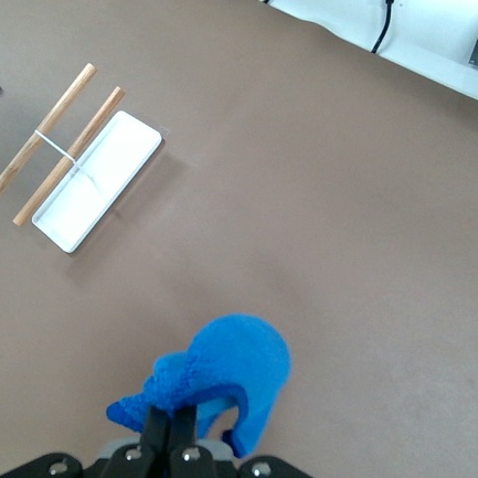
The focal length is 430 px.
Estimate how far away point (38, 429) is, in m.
0.60
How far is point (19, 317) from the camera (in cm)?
67.0
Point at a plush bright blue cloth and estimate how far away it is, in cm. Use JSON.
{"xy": [234, 364], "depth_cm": 15.9}
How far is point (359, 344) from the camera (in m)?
0.51
